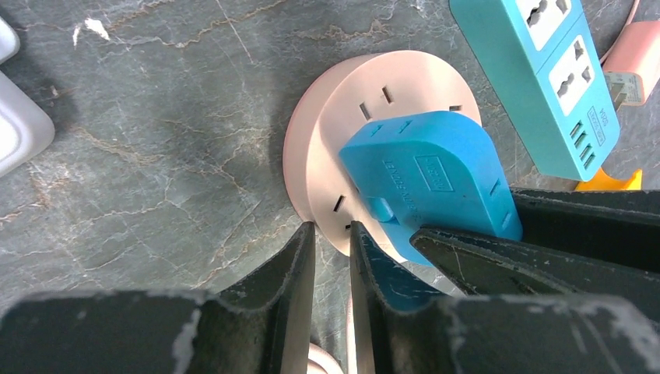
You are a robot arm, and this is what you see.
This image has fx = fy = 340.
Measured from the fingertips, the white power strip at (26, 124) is 0.11 m away.
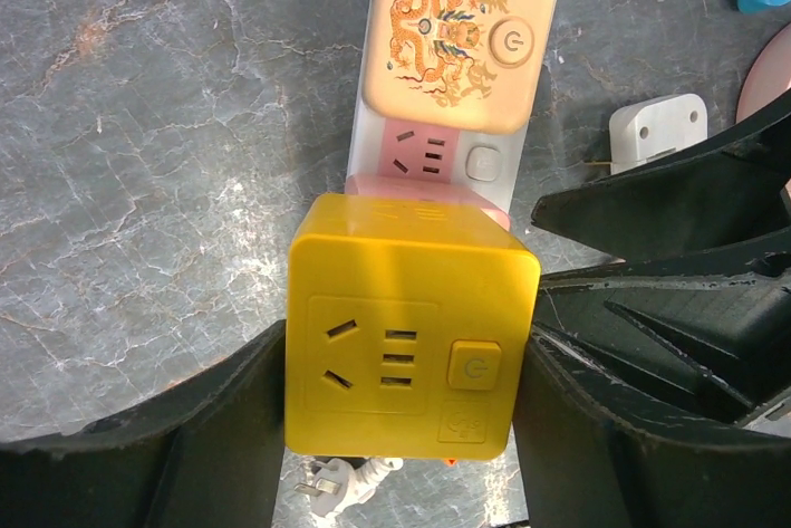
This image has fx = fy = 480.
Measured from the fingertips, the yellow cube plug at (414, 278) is 0.04 m away.
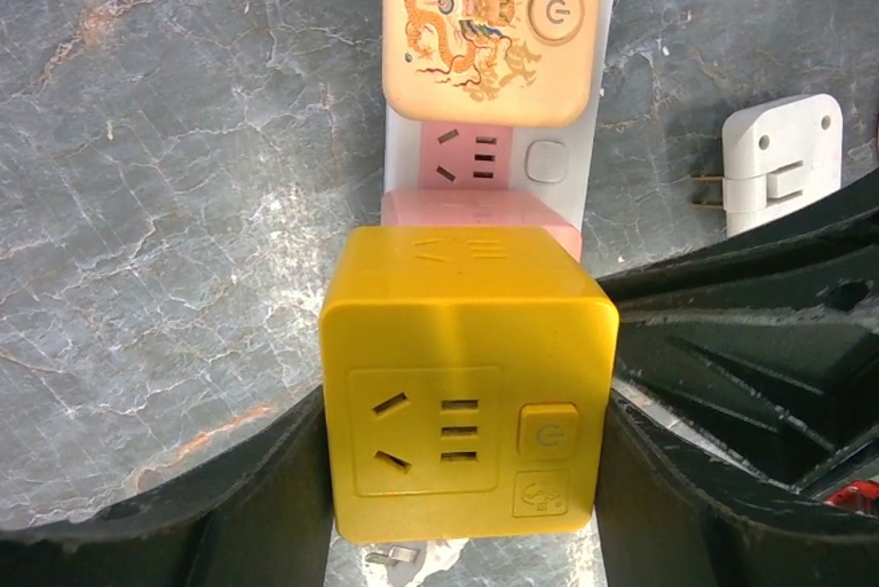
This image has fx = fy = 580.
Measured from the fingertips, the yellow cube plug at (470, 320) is 0.04 m away.
